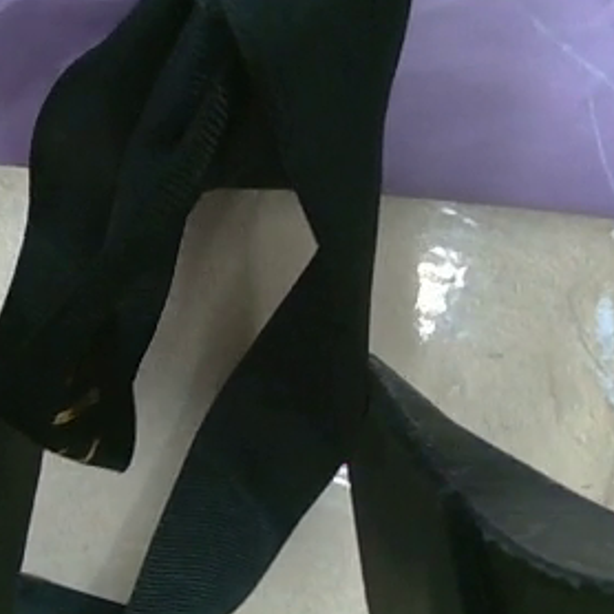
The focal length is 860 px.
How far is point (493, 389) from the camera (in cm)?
16.7
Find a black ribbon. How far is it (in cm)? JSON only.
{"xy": [250, 69], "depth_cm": 9.0}
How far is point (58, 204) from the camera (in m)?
0.11
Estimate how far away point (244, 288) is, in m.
0.16
